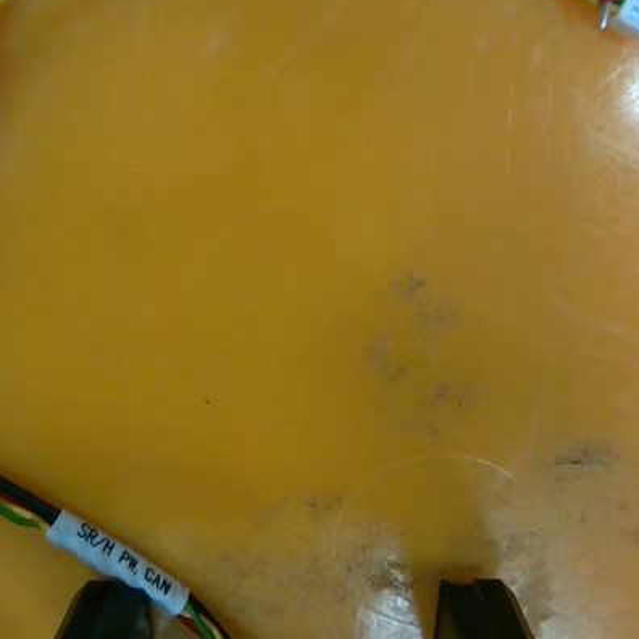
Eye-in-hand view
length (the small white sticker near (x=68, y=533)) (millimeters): 23
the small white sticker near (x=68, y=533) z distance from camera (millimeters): 91
